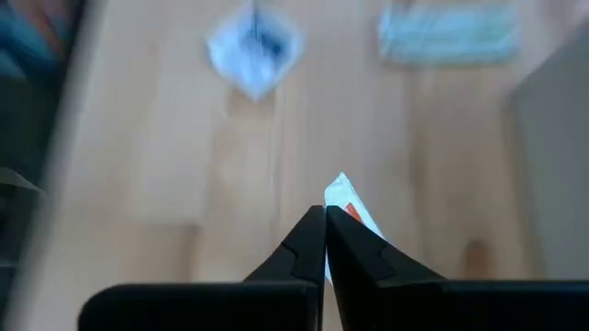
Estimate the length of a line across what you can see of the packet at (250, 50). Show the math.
Physical size ≈ 5.9 cm
Opposite edges: (226, 79), (281, 16)
Size in pixels = √((281 − 226)² + (79 − 16)²) = 84 px
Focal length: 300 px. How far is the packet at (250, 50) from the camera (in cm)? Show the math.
Depth = focal length × physical size ÷ size in pixels = 300 × 5.9 ÷ 84 = 21.1 cm
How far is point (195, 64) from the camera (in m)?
0.20
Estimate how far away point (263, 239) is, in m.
0.17
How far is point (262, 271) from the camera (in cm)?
6.1
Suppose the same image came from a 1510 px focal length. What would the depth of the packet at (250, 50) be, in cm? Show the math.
Depth = focal length × physical size ÷ size in pixels = 1510 × 5.9 ÷ 84 = 106.1 cm
